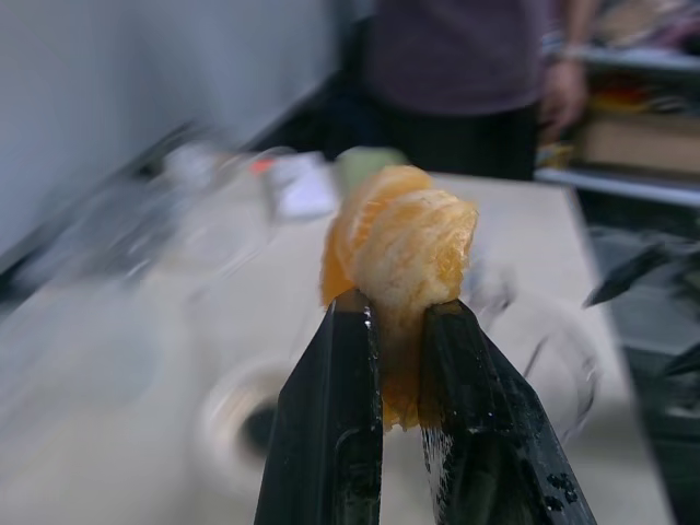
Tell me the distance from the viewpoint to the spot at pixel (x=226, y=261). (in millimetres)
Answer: about 608 millimetres
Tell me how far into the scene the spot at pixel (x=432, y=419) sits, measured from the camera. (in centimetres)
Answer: about 7 centimetres
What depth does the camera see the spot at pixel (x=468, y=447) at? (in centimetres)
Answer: about 6 centimetres
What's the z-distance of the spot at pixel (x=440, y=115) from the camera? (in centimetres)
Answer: about 86 centimetres
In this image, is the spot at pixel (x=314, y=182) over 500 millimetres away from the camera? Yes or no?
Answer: yes
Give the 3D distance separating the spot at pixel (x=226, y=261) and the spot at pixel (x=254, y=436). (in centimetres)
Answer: about 34 centimetres
